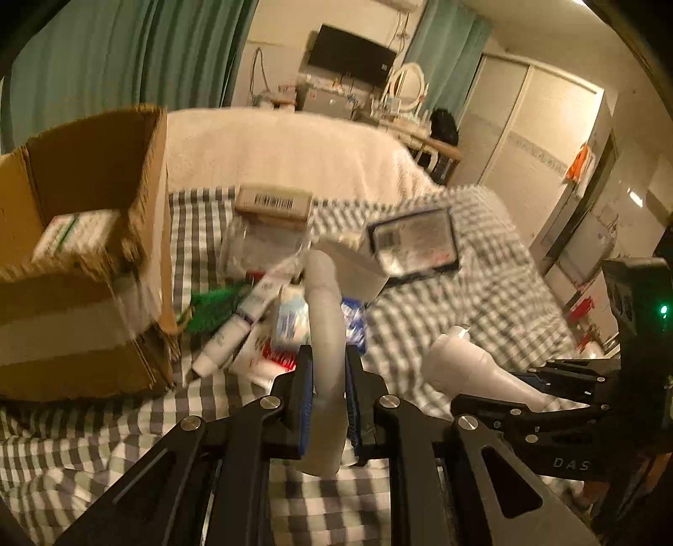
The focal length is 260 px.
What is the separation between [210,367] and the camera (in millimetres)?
172

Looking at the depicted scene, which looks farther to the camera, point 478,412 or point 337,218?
point 337,218

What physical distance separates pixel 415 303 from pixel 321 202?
8.49 inches

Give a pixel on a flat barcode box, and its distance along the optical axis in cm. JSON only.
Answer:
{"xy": [274, 202], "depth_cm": 22.2}

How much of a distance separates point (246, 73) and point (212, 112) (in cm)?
165.7

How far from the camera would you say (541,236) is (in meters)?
1.44

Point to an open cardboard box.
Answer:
[84,261]

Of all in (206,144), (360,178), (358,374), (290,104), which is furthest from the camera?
(290,104)

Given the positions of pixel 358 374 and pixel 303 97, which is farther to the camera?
pixel 303 97

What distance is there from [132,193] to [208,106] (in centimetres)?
199.4

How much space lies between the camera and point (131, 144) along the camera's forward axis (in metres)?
0.20

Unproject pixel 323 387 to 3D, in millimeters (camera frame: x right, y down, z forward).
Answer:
(-1, 42, 104)

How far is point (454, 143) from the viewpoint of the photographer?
2003mm

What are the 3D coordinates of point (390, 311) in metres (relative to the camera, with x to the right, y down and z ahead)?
(0.062, 0.023, 0.243)

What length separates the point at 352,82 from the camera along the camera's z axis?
1.66m

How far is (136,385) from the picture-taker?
11.5cm

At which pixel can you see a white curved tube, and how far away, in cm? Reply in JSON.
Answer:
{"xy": [324, 319], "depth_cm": 12.2}

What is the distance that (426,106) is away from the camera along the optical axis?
6.195 feet

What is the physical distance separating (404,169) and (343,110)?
1.48 meters

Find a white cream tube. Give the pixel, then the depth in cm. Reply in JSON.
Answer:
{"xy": [227, 336], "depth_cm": 18.6}

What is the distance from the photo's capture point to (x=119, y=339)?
89 millimetres

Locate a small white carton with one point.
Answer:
[72, 235]
